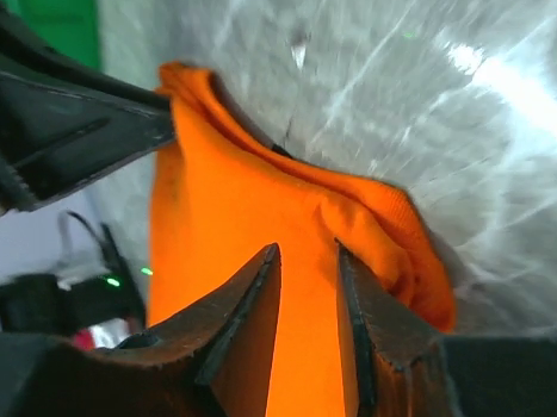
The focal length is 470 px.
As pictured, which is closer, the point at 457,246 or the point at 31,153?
the point at 457,246

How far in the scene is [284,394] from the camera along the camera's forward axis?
199mm

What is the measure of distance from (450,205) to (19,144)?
0.210 meters

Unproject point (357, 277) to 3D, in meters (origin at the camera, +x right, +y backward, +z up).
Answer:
(0.019, -0.111, -0.016)

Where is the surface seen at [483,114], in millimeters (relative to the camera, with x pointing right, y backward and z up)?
(48, -104, 22)

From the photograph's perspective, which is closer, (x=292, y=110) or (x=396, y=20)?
(x=396, y=20)

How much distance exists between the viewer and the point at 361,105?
0.142 meters

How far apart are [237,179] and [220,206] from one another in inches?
0.97

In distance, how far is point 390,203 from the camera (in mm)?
136

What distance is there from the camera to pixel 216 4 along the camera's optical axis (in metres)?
0.214

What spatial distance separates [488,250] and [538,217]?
0.69 inches

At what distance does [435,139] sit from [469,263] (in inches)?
1.33

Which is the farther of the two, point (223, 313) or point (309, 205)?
point (309, 205)

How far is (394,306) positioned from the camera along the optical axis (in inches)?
3.59

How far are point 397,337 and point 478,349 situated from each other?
0.045 meters

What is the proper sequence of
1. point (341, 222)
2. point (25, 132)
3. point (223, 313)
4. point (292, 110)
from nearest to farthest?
point (223, 313), point (341, 222), point (292, 110), point (25, 132)

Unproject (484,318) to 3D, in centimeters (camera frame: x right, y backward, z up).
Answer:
(5.4, -11.9, -2.9)

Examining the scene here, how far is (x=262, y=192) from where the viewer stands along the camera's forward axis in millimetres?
186

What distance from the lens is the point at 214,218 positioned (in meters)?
0.227

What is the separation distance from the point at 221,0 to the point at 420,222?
0.458 ft

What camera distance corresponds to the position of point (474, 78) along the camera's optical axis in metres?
0.104

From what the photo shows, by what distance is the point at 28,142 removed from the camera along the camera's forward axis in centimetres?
23.9

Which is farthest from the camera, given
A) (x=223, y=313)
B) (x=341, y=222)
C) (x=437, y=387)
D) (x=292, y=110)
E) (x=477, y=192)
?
(x=292, y=110)
